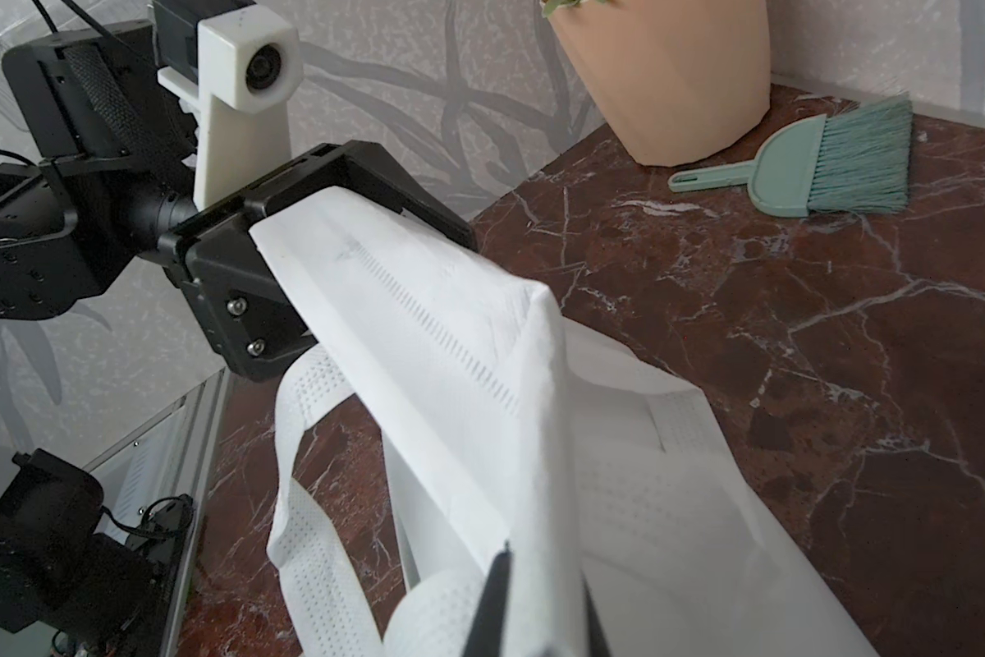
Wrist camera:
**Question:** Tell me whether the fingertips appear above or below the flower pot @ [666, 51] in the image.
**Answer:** below

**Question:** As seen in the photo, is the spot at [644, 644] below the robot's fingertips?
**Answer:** yes

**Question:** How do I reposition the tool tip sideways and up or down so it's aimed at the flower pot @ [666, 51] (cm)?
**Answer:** 11.1 centimeters to the right, then 2.5 centimeters up

